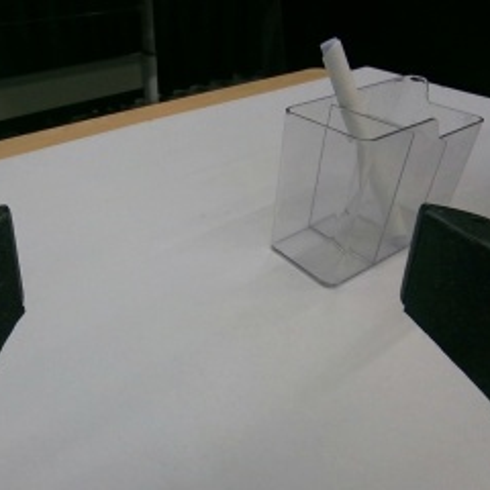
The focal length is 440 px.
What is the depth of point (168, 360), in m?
0.248
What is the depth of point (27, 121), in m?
1.868
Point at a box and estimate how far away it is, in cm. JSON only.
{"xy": [372, 192], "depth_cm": 25.5}
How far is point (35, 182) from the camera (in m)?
0.420
